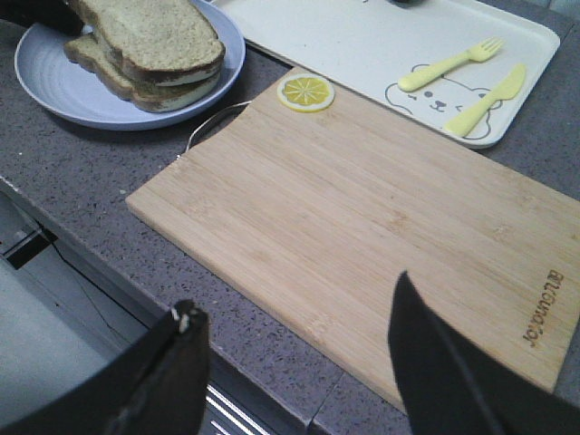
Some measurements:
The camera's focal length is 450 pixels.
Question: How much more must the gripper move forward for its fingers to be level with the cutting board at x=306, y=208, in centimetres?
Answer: 24.5 centimetres

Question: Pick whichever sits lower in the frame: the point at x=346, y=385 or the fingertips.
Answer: The point at x=346, y=385

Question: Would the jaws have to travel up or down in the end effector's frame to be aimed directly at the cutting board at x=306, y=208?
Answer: Down

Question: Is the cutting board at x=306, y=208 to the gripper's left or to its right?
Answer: Right

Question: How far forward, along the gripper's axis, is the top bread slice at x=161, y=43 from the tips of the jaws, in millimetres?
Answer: 358 millimetres

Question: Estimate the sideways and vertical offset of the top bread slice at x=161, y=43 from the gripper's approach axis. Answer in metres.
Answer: Left by 0.126 metres and up by 0.067 metres

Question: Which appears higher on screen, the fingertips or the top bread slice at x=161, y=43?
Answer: The top bread slice at x=161, y=43

